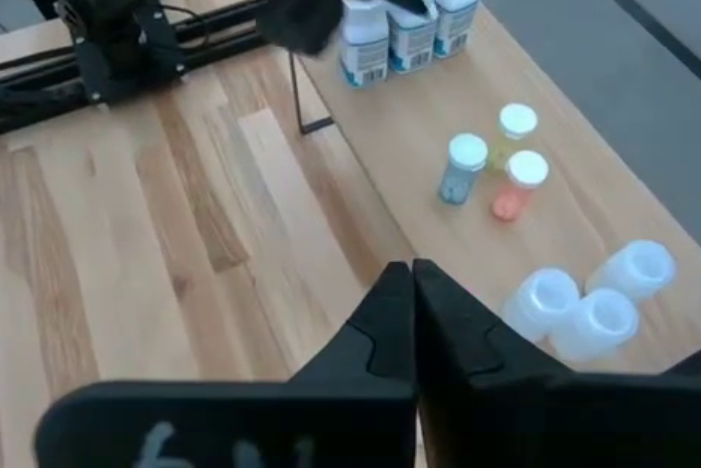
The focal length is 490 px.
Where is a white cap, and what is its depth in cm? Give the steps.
Position in the image: (527, 166)
Opposite edges: (508, 159), (545, 177)
Size in pixels = √((545 − 508)² + (177 − 159)²) = 41 px
Actual size ≈ 2.7 cm
Depth = focal length × actual size / size in pixels = 490 × 2.7 / 41 = 32.3 cm
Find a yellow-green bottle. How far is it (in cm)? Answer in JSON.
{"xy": [518, 116], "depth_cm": 35.3}
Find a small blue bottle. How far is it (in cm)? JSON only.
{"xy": [467, 146], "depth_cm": 34.2}
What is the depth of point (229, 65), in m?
0.664
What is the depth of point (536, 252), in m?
0.369
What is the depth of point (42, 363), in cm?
47.1
